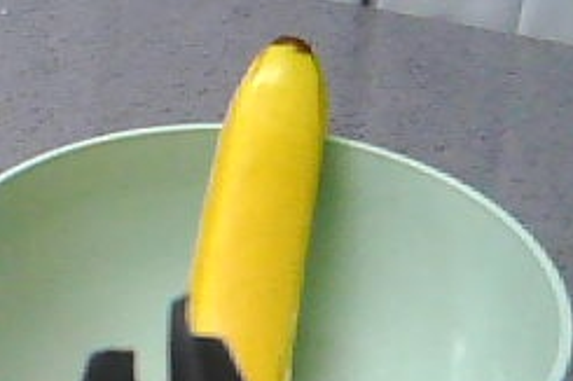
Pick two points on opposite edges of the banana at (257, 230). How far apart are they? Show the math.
Physical size ≈ 3.8 cm
Endpoints: (200, 223), (309, 238)
Apparent size = √((309 − 200)² + (238 − 223)²) = 110 px
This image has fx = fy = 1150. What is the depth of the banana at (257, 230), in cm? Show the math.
Distance from the camera = focal length × physical size / apparent size = 1150 × 3.8 / 110 = 39.7 cm
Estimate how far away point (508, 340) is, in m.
0.369
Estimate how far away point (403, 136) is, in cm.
65.1
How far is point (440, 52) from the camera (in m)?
0.754
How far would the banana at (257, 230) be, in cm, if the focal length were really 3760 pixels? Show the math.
Distance from the camera = focal length × physical size / apparent size = 3760 × 3.8 / 110 = 129.9 cm
